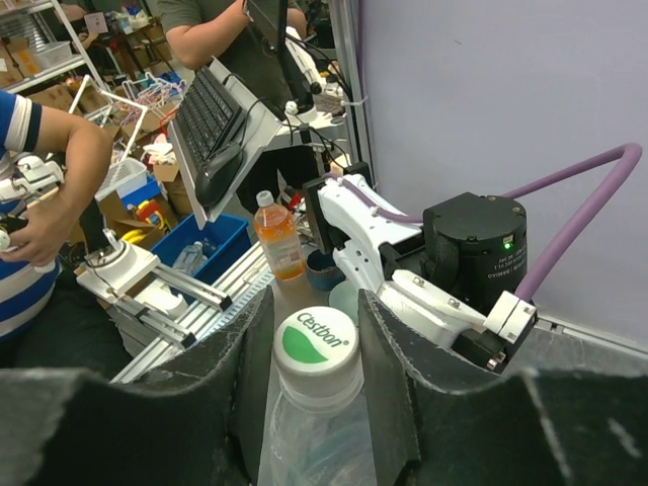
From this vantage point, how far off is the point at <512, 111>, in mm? 551 millimeters
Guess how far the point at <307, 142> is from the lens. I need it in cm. 74.4 centimeters
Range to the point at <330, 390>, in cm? 13.4 centimeters
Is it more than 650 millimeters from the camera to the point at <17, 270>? Yes
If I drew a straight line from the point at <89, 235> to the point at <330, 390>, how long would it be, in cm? 93.1 centimeters
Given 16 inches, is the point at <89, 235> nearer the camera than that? No
